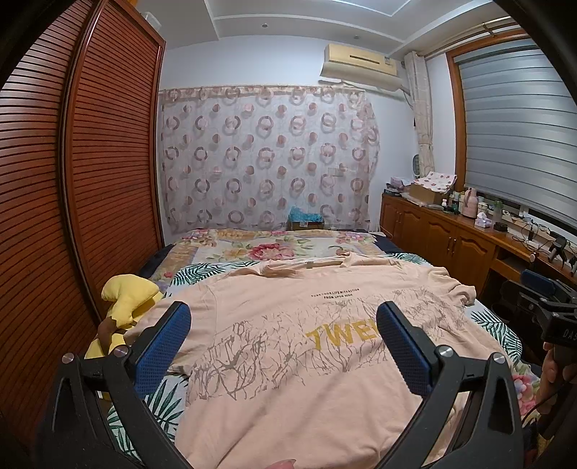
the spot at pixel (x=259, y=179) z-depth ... 84 in
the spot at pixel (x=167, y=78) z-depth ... 64 in
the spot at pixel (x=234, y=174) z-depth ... 82 in
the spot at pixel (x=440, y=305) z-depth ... 14 in
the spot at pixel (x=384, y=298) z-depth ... 16 in
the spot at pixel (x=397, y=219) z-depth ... 80 in
